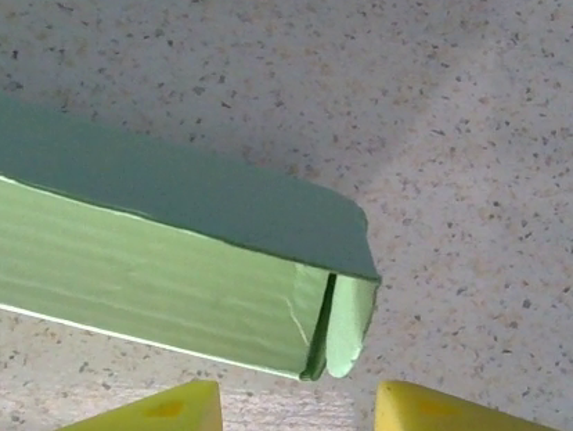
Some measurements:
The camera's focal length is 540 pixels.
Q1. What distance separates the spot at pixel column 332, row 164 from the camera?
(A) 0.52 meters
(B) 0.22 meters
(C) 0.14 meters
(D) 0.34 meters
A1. (B)

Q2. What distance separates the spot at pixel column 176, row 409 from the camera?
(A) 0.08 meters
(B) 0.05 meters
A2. (A)

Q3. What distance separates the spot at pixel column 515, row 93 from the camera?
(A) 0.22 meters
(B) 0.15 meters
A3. (A)

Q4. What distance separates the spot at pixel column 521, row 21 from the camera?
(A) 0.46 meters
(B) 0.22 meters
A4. (B)

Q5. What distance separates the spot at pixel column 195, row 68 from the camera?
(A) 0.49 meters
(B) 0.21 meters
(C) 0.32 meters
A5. (B)

